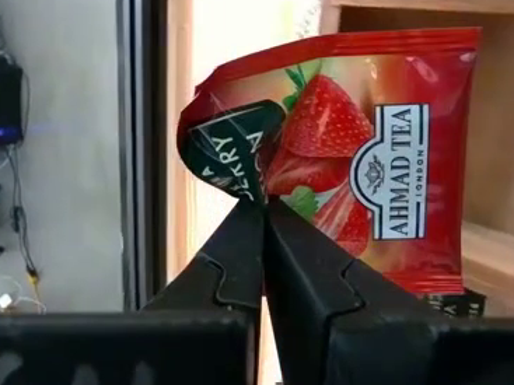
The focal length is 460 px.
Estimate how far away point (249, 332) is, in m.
0.036
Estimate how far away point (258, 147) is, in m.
0.096
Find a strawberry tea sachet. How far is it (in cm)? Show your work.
Pixel: (324, 121)
Endpoints: (178, 144), (464, 162)
Span in the image = sqrt((464 - 178)^2 + (162 - 144)^2) = 287 px
Real span: about 6.5 cm
Depth = focal length * real span / span in the image = 460 * 6.5 / 287 = 10.4 cm
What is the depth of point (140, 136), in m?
0.307
